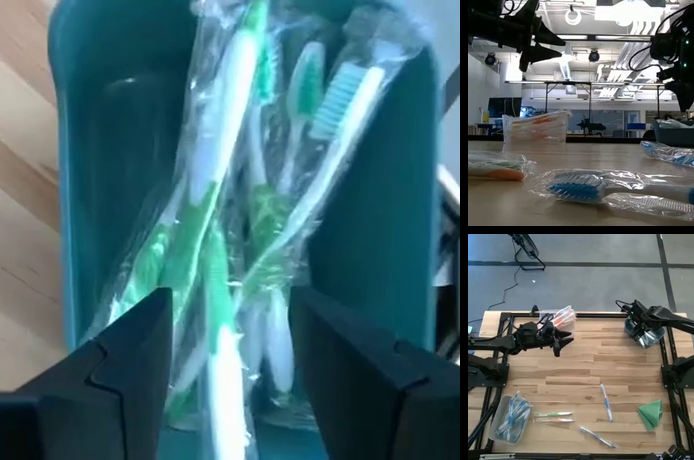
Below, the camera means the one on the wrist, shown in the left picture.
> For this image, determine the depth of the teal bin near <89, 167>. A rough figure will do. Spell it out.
seven inches
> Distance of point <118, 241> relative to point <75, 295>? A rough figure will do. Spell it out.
two inches
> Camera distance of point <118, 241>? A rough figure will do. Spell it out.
eight inches
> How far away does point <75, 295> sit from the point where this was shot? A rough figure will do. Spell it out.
six inches
